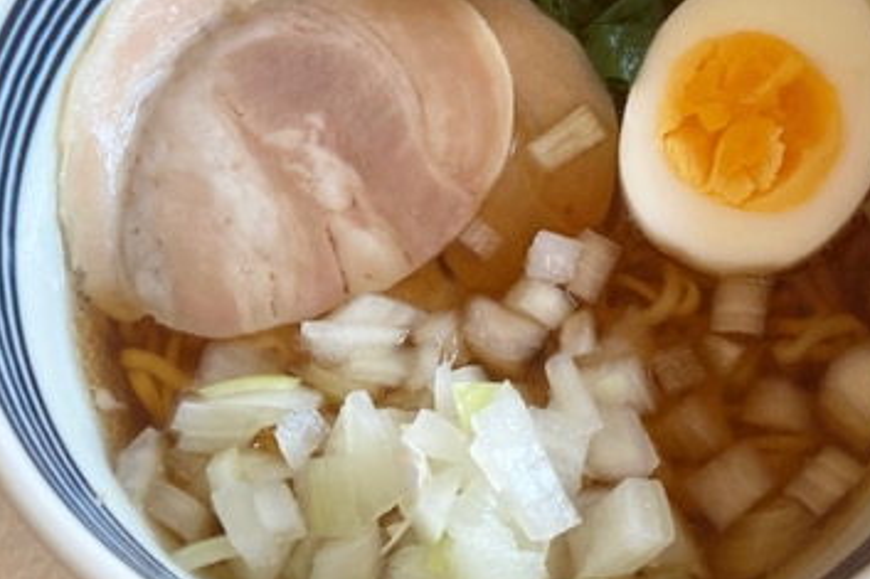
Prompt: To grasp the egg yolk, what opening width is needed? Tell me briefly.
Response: My estimate is 0.030 meters.

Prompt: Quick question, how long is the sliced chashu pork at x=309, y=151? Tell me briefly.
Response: 0.080 meters end to end.

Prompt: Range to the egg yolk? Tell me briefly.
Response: Roughly 0.348 meters from the viewpoint.

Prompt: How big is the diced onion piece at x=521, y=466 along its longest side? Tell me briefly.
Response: 0.022 meters.

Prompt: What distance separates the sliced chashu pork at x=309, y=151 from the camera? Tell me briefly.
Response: Around 0.355 meters.

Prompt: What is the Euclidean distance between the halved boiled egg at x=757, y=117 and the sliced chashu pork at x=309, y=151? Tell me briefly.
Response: About 0.075 meters.

